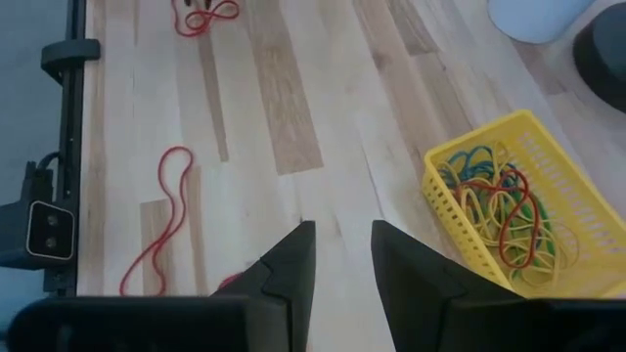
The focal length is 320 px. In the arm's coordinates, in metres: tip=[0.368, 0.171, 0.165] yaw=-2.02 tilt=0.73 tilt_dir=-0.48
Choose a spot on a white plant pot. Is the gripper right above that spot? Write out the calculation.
White plant pot: at (533, 21)
Where the gripper would land: (321, 275)
Error right in the image ~ 0.242 m
Error up in the image ~ 0.277 m
Image right, in the arm's axes = (cos(yaw), sin(yaw)) = (cos(-2.02), sin(-2.02)) = (-0.434, -0.901)
Image up, in the arm's axes = (-sin(yaw), cos(yaw)) = (0.901, -0.434)
Move = error right * image right + error up * image up = 0.242 * (-0.434, -0.901) + 0.277 * (0.901, -0.434) = (0.145, -0.338) m
Goal = tip + move = (0.368, 0.171) + (0.145, -0.338) = (0.513, -0.167) m
Length of the move = sqrt(0.145**2 + (-0.338)**2) = 0.368 m
Lined up (within 0.02 m)? 0.368 >= 0.02, so no
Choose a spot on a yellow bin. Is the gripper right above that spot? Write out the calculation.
Yellow bin: at (568, 195)
Where the gripper would land: (321, 275)
Error right in the image ~ 0.210 m
Error up in the image ~ 0.064 m
Image right, in the arm's axes = (cos(yaw), sin(yaw)) = (cos(-2.02), sin(-2.02)) = (-0.434, -0.901)
Image up, in the arm's axes = (-sin(yaw), cos(yaw)) = (0.901, -0.434)
Move = error right * image right + error up * image up = 0.210 * (-0.434, -0.901) + 0.064 * (0.901, -0.434) = (-0.033, -0.217) m
Goal = tip + move = (0.368, 0.171) + (-0.033, -0.217) = (0.335, -0.046) m
Length of the move = sqrt((-0.033)**2 + (-0.217)**2) = 0.219 m
Lined up (within 0.02 m)? 0.219 >= 0.02, so no
